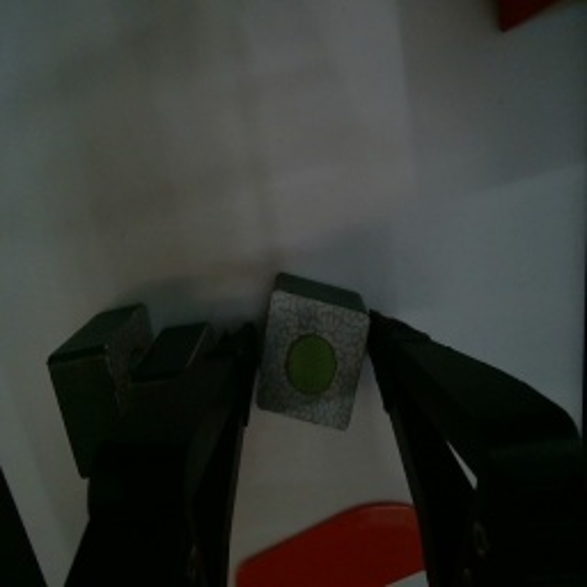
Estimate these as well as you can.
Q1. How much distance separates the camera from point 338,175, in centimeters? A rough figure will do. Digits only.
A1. 14

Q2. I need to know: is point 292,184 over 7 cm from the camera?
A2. yes

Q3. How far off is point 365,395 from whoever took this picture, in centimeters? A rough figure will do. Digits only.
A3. 16

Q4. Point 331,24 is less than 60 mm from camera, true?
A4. no

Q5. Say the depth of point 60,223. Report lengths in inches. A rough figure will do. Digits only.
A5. 6

